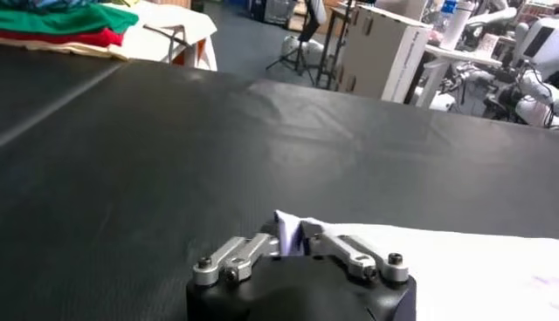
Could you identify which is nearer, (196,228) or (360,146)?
(196,228)

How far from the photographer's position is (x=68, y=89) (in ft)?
1.172

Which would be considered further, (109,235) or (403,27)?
(403,27)

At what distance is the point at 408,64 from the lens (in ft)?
3.932

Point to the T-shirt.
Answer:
(290, 232)

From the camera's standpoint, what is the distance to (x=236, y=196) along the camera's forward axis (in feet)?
0.833

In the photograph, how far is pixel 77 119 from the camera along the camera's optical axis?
0.305 metres

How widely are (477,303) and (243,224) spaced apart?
17.7 centimetres

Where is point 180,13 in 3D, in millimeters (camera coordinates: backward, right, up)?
(-869, -304, 452)

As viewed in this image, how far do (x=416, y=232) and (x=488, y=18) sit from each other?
2.876m

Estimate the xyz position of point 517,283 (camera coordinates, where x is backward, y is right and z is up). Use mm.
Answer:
(-219, 183, -94)

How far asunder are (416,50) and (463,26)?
278mm

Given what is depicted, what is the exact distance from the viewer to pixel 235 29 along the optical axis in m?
4.646

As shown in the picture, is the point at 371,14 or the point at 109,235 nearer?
the point at 109,235

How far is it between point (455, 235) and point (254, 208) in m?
0.180

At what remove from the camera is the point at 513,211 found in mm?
316

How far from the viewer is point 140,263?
18.4 centimetres

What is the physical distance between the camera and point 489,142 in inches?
18.29
